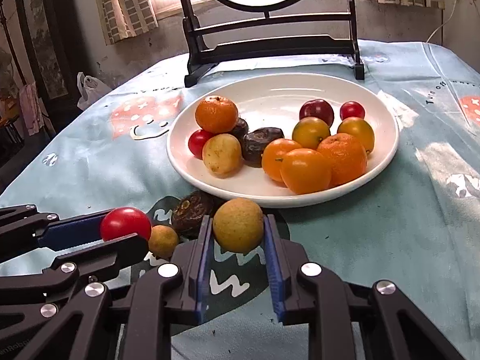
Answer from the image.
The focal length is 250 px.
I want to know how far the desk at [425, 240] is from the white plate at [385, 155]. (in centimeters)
about 8.1 centimeters

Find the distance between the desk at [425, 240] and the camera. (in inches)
about 5.7 inches

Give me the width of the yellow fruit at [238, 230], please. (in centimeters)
about 2.4 centimeters

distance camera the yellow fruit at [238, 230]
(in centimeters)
about 10.8 centimeters

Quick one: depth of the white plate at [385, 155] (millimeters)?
about 189 millimeters

